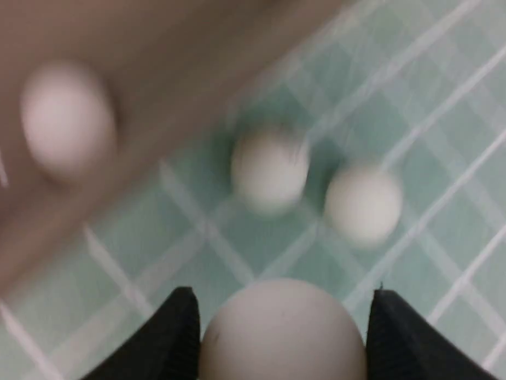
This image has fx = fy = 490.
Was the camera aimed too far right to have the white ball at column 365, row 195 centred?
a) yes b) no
b

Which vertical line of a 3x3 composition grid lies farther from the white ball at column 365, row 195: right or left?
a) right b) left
b

